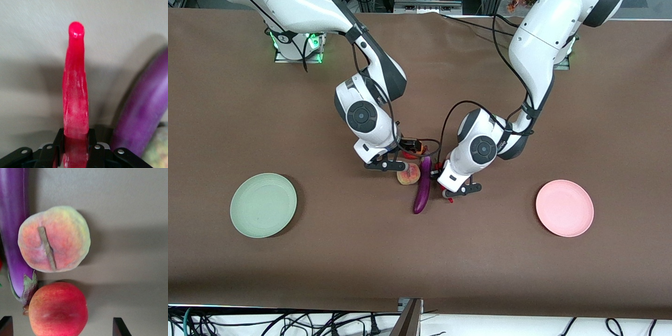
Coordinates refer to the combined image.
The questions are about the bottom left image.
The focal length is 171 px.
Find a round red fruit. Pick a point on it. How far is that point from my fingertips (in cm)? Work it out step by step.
Where the fingertips would meet: pixel (64, 321), depth ≈ 16.4 cm
Round red fruit: pixel (58, 312), depth ≈ 19.6 cm
Ahead = object depth - fingertip depth = 19.6 - 16.4 = 3.2 cm
Right of the fingertips ≈ -0.8 cm
Down from the fingertips ≈ 0.1 cm
Total distance = √(ahead² + right² + down²) = √(3.2² + (-0.8)² + 0.1²) = 3.3 cm
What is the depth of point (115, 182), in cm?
20.3
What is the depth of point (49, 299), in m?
0.203
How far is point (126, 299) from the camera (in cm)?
24.7
